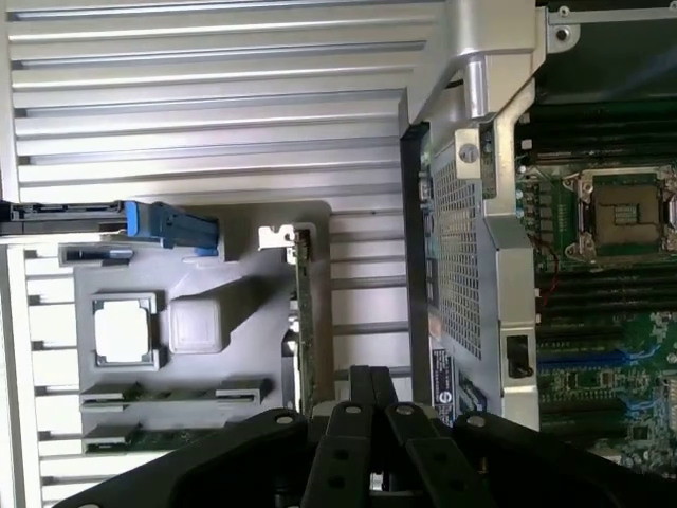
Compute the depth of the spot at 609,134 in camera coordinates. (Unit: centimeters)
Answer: ~33.4cm
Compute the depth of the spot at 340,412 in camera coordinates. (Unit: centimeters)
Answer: ~10.9cm
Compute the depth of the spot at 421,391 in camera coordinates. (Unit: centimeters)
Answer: ~34.4cm
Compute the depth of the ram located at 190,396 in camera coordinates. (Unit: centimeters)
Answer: ~34.0cm
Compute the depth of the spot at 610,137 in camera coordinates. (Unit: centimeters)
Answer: ~33.5cm
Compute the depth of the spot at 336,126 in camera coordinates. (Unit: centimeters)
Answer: ~35.5cm
